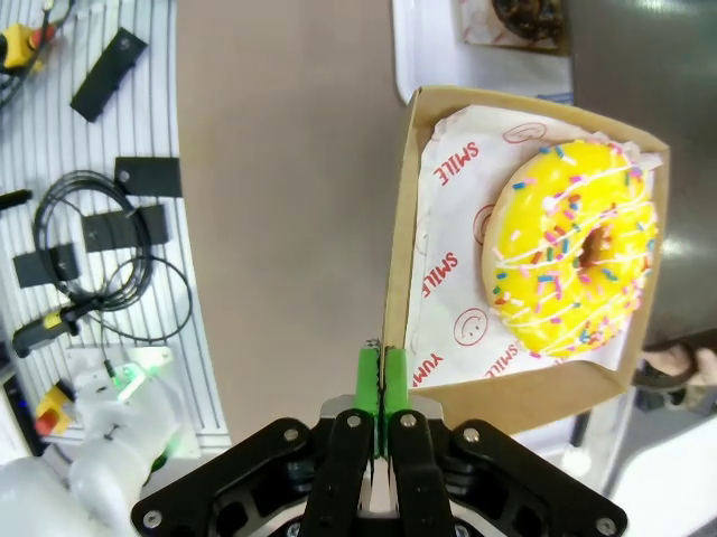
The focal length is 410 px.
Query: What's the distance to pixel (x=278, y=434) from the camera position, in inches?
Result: about 4.0 in
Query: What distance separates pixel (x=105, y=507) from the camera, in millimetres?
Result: about 396 mm
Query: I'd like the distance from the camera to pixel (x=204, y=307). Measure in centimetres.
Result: about 46.1 cm
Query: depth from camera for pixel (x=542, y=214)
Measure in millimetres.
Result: about 140 mm
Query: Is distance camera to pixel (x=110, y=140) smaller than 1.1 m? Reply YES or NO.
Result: YES
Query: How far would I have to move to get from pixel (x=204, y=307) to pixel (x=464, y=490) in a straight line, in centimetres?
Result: about 42.3 cm
